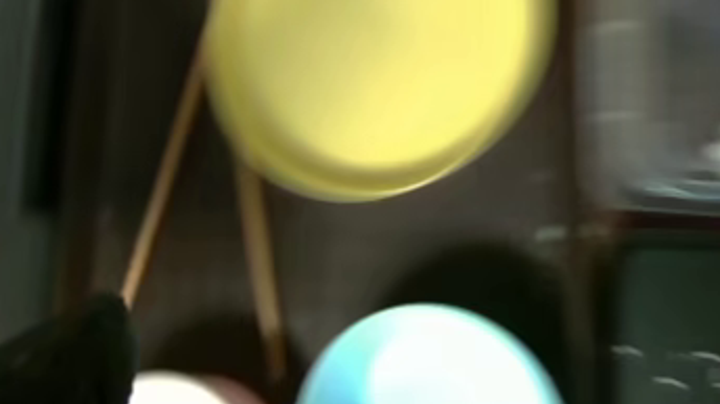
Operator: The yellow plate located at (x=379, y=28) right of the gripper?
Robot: no
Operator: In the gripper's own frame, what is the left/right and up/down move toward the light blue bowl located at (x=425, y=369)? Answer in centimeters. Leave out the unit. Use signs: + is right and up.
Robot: (-0.6, -18.7)
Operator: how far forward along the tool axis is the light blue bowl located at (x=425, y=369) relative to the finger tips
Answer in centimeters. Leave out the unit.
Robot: 18.0
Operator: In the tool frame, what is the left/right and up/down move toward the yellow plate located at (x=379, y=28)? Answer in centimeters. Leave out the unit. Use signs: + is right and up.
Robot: (-3.3, -4.6)
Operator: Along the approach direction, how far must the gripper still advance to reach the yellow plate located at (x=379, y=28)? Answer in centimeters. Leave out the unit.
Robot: 29.0
